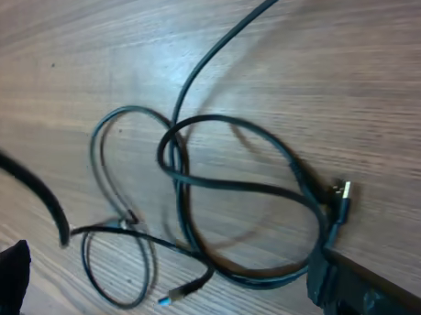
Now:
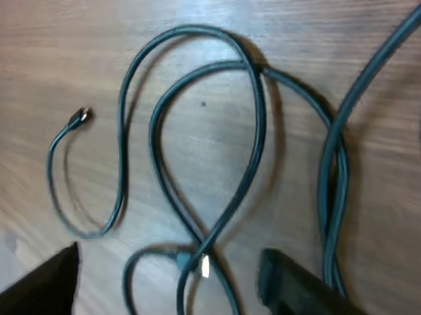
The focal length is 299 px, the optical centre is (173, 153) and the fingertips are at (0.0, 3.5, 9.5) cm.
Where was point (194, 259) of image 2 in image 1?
[119, 223]
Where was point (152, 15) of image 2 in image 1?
[94, 82]
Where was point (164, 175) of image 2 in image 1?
[105, 175]
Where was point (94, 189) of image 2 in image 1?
[63, 192]
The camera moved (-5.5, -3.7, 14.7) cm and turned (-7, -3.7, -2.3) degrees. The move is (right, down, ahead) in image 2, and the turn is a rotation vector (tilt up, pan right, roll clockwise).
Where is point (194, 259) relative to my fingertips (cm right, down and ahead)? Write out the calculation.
Match in image 1: (119, 223)
Lens distortion: small
Corrected for the turn = (119, 223) rotated by (7, 3.7, 2.3) degrees = (138, 183)
Shift in y = 183 − 259 = -76 px
Pixels from centre = 183 − 153 = 30 px
Depth = (focal length × move down − pixels from centre × move ahead) ÷ shift = (299 × (-3.7) − 30 × 14.7) ÷ (-76) = (-1106.3 − 441) ÷ (-76) = -1547.3 ÷ (-76) = 20.4 cm
Right of the camera = (x − centre x) × depth ÷ focal length = (194 − 173) × 20.4 ÷ 299 = 1.4 cm
Down from the camera = (y − centre y) × depth ÷ focal length = (259 − 153) × 20.4 ÷ 299 = 7.2 cm
Offset = (right, down, depth) − fingertips = (1.4, 7.2, 20.4) − (0.0, 3.5, 9.5) = (1.4, 3.7, 10.9) cm
Would the fingertips close on that exact spot? no
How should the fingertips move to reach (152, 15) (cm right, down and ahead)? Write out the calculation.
Match in image 1: (94, 82)
Lens distortion: small
Corrected for the turn = (94, 82) rotated by (7, 3.7, 2.3) degrees = (115, 41)
Shift in x = 115 − 152 = -37 px
Pixels from centre = 115 − 173 = -58 px
Depth = (focal length × move right − pixels from centre × move ahead) ÷ shift = (299 × (-5.5) − (-58) × 14.7) ÷ (-37) = (-1644.5 − (-852.6)) ÷ (-37) = -791.9 ÷ (-37) = 21.4 cm
Right of the camera ≈ -1.5 cm
Down from the camera ≈ -10.0 cm
Offset = (right, down, depth) − fingertips = (-1.5, -10.0, 21.4) − (0.0, 3.5, 9.5) = (-1.5, -13.5, 11.9) cm
Would the fingertips close on that exact spot? no
